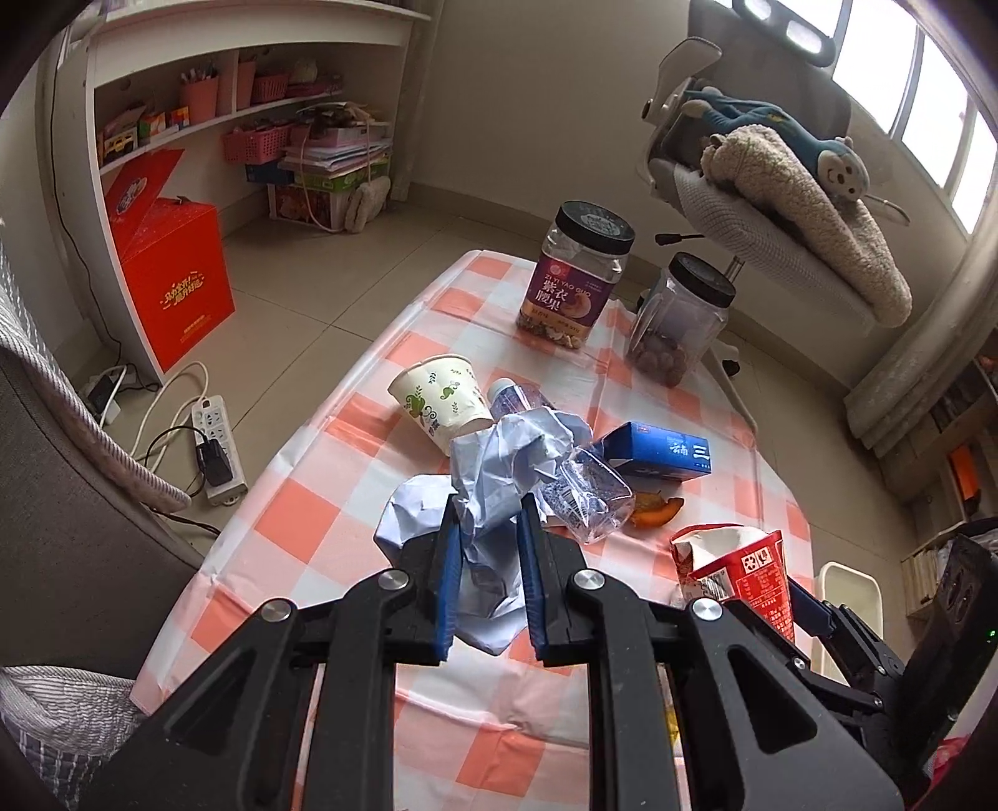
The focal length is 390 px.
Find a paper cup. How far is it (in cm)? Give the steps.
Position in the image: (443, 393)
Edge pixels: (416, 421), (475, 378)
Span in the image = √((475 - 416)² + (421 - 378)²) = 73 px
Real span ≈ 6.8 cm
Depth = focal length · real span / span in the image = 390 · 6.8 / 73 = 36.3 cm
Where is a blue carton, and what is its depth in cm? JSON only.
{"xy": [657, 455], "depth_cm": 34.0}
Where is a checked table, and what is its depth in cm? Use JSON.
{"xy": [311, 518], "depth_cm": 28.5}
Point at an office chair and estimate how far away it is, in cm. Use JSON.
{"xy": [764, 231], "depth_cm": 39.9}
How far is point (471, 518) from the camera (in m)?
0.111
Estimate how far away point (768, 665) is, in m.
0.044
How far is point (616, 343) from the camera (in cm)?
52.0
